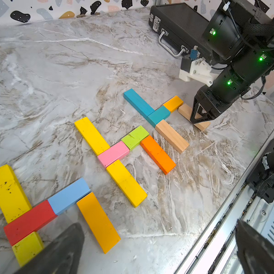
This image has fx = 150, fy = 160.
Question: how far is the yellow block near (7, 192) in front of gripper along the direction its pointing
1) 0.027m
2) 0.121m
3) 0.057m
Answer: 2

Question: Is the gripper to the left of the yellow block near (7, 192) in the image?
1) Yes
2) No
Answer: 2

